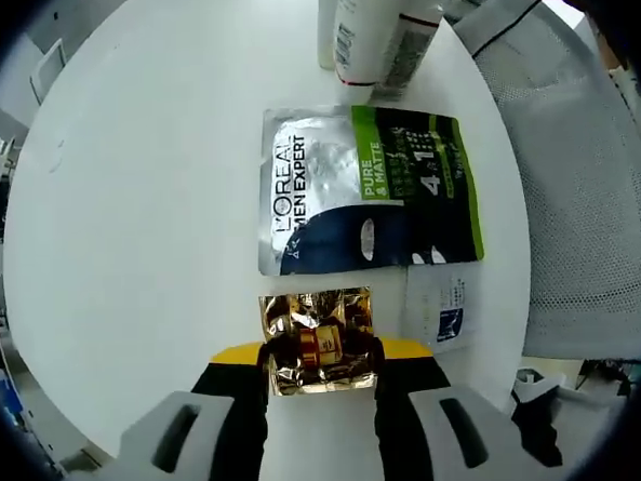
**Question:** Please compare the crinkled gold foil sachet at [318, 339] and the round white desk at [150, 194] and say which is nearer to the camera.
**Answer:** crinkled gold foil sachet

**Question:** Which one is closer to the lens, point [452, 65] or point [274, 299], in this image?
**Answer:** point [274, 299]

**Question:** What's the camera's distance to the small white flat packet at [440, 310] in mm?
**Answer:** 135

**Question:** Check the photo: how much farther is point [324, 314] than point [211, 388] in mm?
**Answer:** 59

